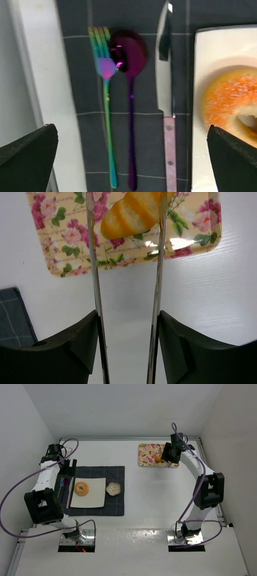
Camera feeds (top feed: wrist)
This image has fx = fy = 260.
1. Give me the side offset to the spoon located at (x=129, y=59), measured from the fingertips.
left: 0.005 metres
2. whats the distance gripper tips -> the fork located at (x=104, y=93)
0.153 metres
3. Question for the scene: gripper goes 0.25 metres ahead in its facing direction — is the spoon located at (x=129, y=59) still beyond it? (Y/N)
N
4. How much approach distance remains between the fingertips and the knife located at (x=165, y=72)?
0.115 metres
